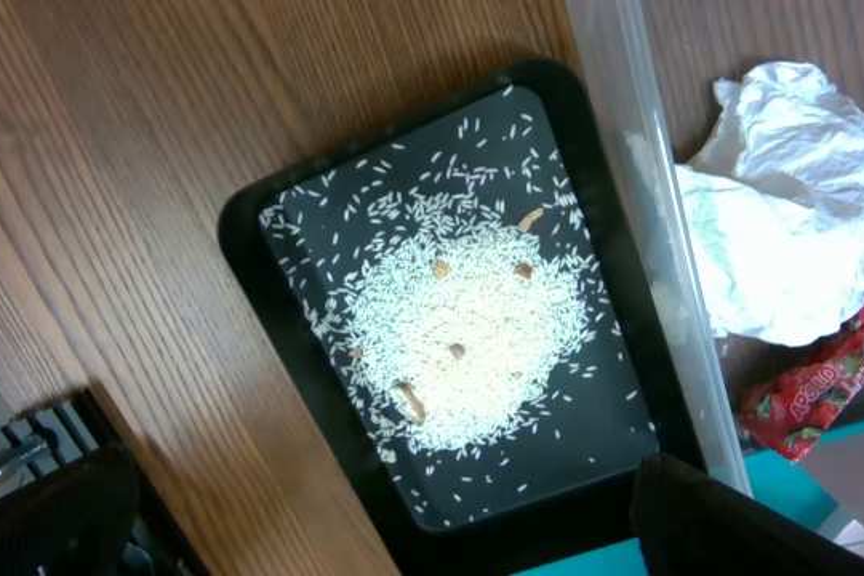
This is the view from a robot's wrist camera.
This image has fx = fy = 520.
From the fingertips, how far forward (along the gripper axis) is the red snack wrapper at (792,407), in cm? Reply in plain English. Along the tool axis, the red snack wrapper at (792,407) sits beyond the tool tip by 15.2cm.
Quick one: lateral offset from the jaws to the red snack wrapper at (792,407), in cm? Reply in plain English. To line the gripper up with the red snack wrapper at (792,407), it needs to move 21.9cm right.
